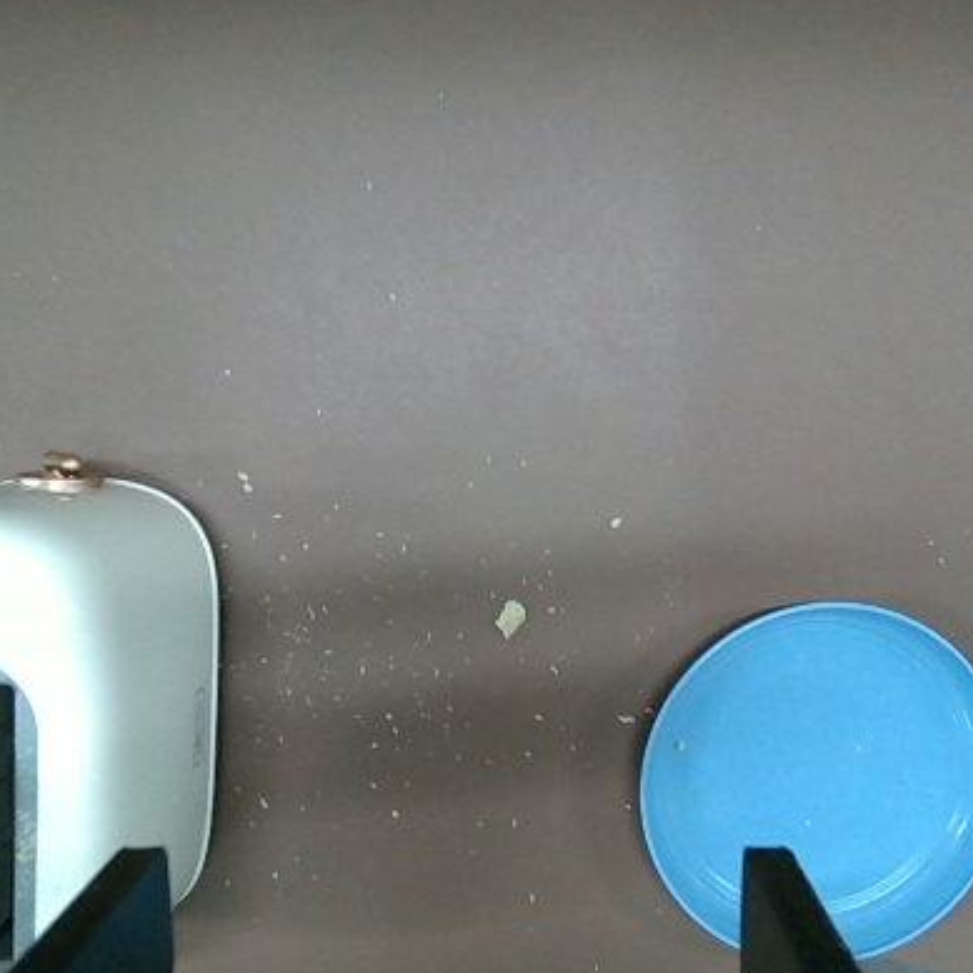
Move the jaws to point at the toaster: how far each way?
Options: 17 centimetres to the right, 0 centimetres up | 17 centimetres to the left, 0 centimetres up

17 centimetres to the left, 0 centimetres up

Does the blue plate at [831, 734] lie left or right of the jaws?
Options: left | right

right

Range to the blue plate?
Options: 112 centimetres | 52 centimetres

52 centimetres

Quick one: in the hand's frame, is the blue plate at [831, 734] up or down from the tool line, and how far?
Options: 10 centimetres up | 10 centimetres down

10 centimetres down

